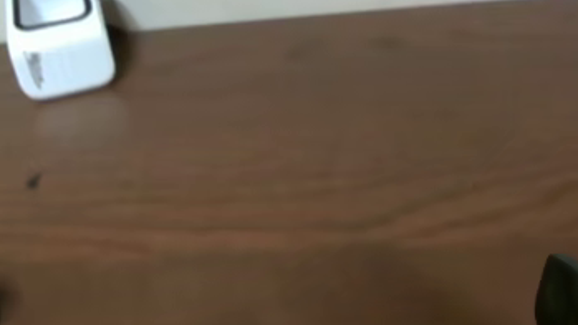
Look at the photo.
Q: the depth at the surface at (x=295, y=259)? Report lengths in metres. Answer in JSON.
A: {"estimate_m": 0.314}
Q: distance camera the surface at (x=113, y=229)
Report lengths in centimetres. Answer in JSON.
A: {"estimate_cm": 34.2}
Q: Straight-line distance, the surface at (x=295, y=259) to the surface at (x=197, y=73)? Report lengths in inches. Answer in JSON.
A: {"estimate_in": 9.8}
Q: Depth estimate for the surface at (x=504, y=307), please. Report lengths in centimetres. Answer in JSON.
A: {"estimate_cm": 28.0}
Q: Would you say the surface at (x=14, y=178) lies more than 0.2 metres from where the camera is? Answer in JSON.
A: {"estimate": true}
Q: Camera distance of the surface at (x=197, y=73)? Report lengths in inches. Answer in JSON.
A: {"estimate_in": 19.7}
